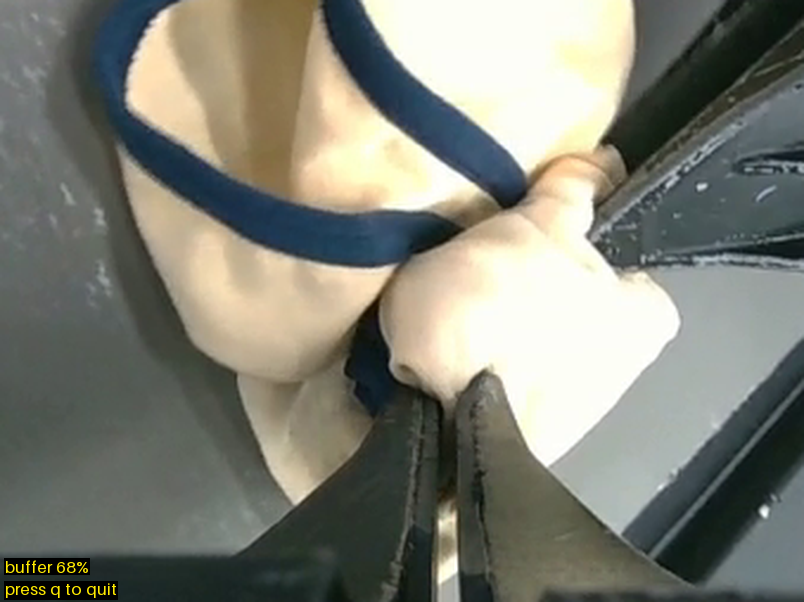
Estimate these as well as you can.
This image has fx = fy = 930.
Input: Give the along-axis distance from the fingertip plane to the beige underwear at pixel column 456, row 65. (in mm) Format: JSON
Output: {"value_mm": 38}
